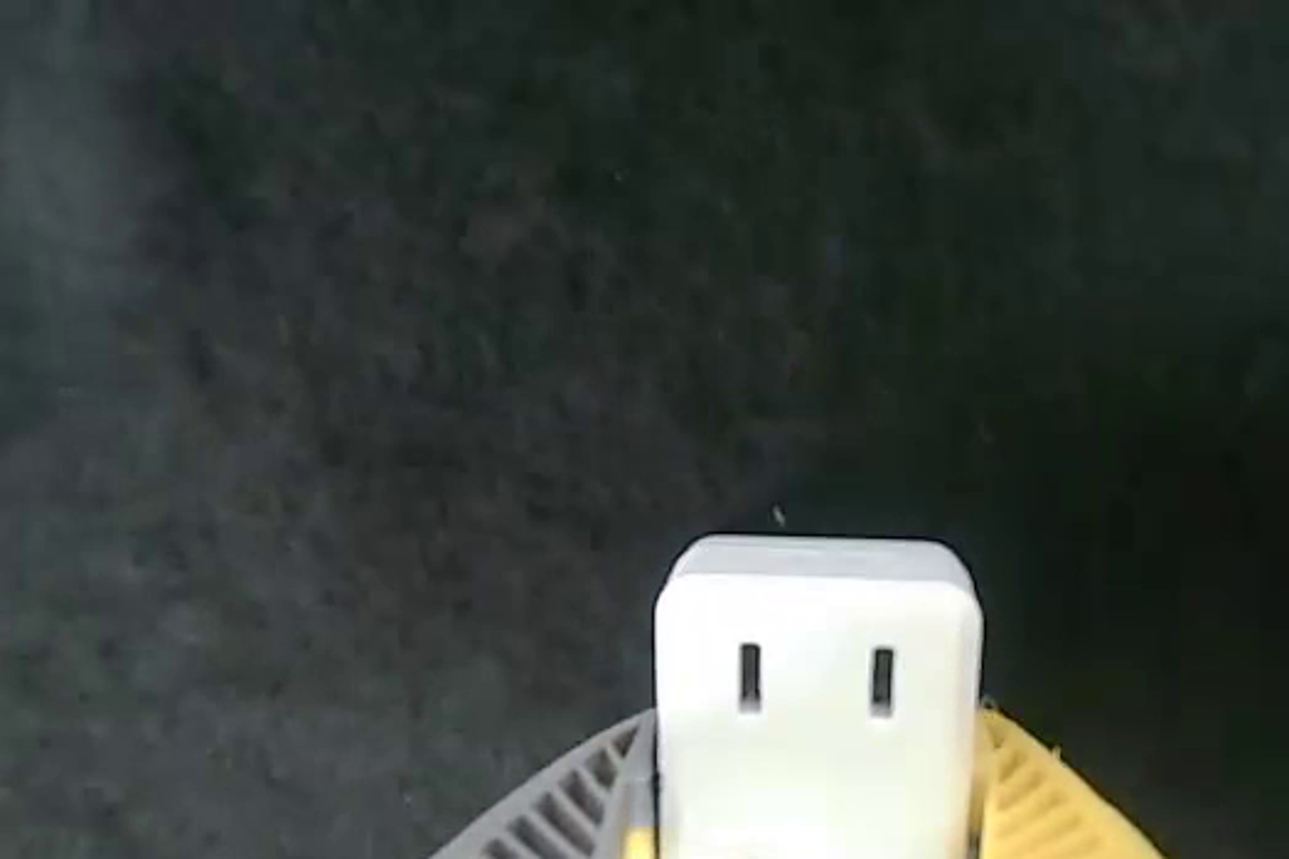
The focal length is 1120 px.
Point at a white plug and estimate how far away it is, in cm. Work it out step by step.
Position in the image: (817, 658)
Opposite edges: (660, 806), (967, 806)
Size in the image = 967 − 660 = 307 px
Physical size ≈ 3.0 cm
Distance from the camera = focal length × physical size ÷ size in the image = 1120 × 3.0 ÷ 307 = 10.9 cm
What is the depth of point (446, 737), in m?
0.13
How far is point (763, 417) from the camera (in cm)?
11.9
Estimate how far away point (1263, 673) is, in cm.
12.0
